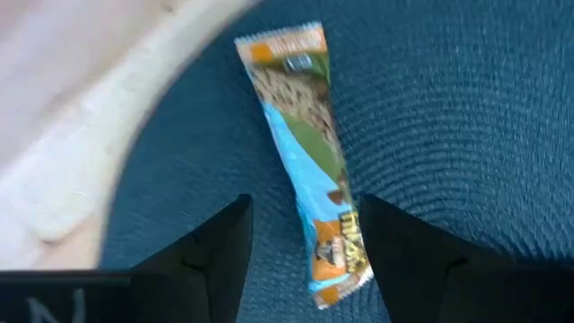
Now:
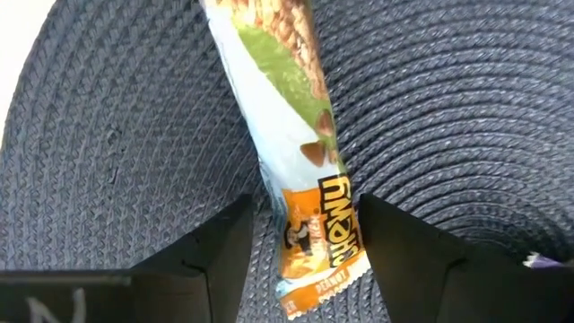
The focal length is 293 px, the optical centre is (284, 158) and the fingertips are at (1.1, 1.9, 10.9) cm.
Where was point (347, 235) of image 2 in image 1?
[357, 250]
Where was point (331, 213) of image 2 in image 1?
[346, 235]
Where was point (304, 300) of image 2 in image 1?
[329, 296]
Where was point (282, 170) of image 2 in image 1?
[314, 207]
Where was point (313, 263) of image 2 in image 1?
[335, 269]
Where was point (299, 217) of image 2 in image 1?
[325, 238]
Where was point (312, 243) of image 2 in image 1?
[334, 256]
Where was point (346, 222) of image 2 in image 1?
[357, 241]
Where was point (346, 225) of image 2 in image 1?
[357, 244]
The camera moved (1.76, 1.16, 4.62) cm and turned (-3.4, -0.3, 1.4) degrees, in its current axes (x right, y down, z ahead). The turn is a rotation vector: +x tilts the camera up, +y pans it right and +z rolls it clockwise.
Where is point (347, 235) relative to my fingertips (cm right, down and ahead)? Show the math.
Same point in image 1: (357, 250)
Lens distortion: small, but the parallax is too slight for a reliable depth
Estimated depth: about 9.6 cm
Right of the camera = (x - centre x) * depth / focal length = (347 - 284) * 9.6 / 293 = 2.1 cm
Down from the camera = (y - centre y) * depth / focal length = (235 - 158) * 9.6 / 293 = 2.5 cm
Offset = (right, down, depth) - fingertips = (2.1, 2.5, 9.6) - (1.1, 1.9, 10.9) = (1.0, 0.6, -1.3) cm
Between the fingers? yes
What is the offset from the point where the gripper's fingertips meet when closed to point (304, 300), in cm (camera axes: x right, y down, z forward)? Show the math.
Same point in image 1: (329, 296)
Lens distortion: small
Without the rotation = (329, 296) rotated by (3.4, 0.3, -1.4) degrees = (332, 274)
Disparity in x = 332 - 304 = 28 px
Pixels from centre = 332 - 284 = 48 px
Depth = (focal length * move right - pixels from centre * move ahead) / disparity = (293 * 1.76 - 48 * 4.62) / 28 = (515.68 - 221.76) / 28 = 293.92 / 28 = 10.5 cm
Right of the camera = (x - centre x) * depth / focal length = (304 - 284) * 10.5 / 293 = 0.7 cm
Down from the camera = (y - centre y) * depth / focal length = (300 - 158) * 10.5 / 293 = 5.1 cm
Offset = (right, down, depth) - fingertips = (0.7, 5.1, 10.5) - (1.1, 1.9, 10.9) = (-0.4, 3.2, -0.4) cm
Between the fingers? no
